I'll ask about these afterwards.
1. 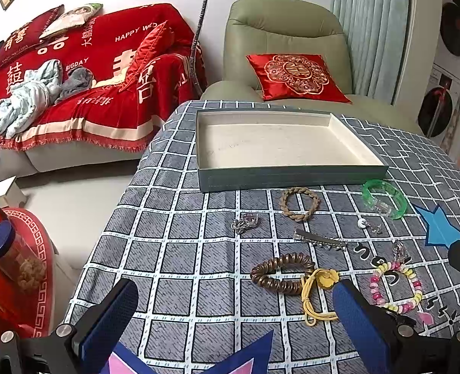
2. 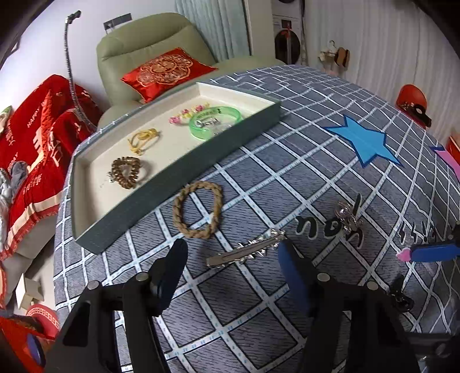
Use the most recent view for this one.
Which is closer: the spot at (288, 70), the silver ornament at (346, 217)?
The silver ornament at (346, 217)
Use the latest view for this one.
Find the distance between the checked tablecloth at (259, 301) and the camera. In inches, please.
Roughly 4.2 inches
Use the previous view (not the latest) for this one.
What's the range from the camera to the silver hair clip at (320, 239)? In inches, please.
Roughly 9.2 inches
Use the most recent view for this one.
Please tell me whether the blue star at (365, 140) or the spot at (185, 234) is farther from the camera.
The blue star at (365, 140)
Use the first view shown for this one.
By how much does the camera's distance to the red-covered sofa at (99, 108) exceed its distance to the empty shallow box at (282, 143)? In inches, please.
Roughly 20.7 inches
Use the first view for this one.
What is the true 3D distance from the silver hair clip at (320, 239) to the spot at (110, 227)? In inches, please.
Roughly 9.2 inches
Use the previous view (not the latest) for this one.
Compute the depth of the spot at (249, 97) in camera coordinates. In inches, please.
Roughly 33.2 inches
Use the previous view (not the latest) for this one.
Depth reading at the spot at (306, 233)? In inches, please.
Roughly 9.5 inches
